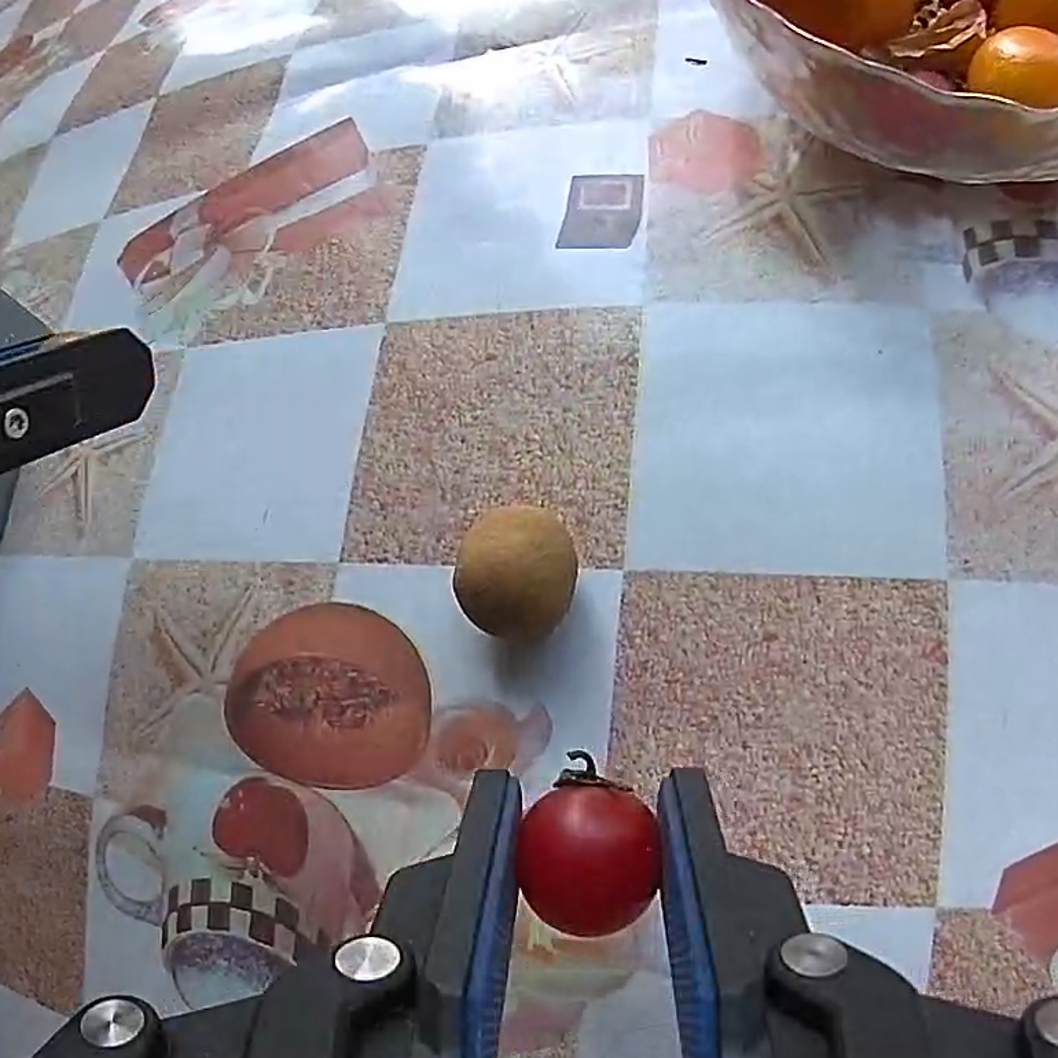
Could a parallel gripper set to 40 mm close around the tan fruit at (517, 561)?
yes
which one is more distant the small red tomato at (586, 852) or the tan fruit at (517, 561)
tan fruit
